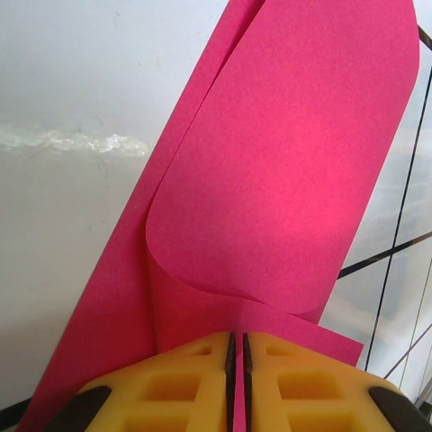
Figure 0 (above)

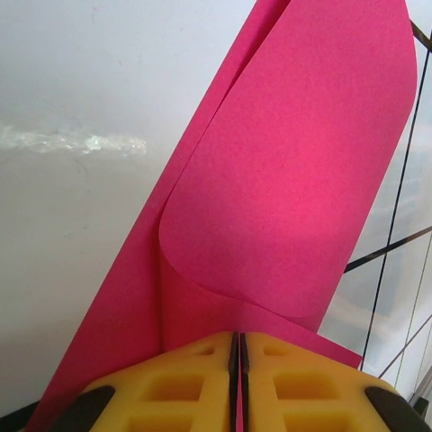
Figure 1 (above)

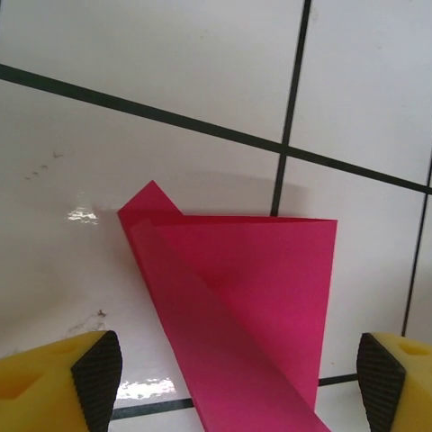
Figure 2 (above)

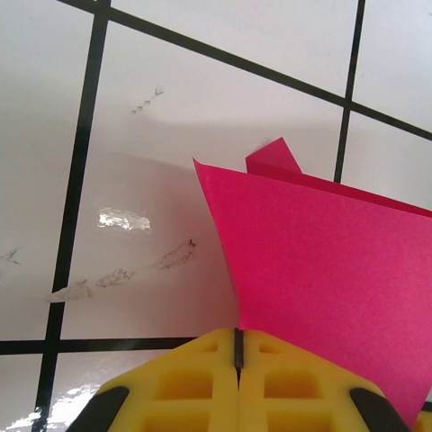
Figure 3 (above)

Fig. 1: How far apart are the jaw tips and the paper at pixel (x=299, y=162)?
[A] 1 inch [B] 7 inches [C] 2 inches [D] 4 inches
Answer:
C
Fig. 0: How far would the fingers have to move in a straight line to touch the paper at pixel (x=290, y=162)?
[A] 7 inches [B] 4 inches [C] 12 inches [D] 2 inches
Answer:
D
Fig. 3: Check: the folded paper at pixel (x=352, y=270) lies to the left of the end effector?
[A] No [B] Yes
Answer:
A
